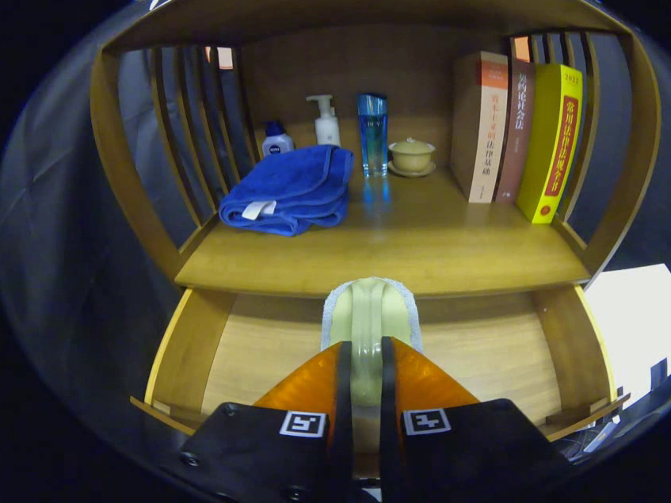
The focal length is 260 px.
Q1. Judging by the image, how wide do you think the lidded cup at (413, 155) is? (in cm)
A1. Just about 7.3 cm.

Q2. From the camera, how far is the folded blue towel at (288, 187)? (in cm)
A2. 33.1 cm.

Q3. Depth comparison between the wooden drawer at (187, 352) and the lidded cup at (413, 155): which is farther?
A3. The lidded cup.

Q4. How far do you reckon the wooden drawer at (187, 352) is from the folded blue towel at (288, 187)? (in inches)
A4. ~11.4 in

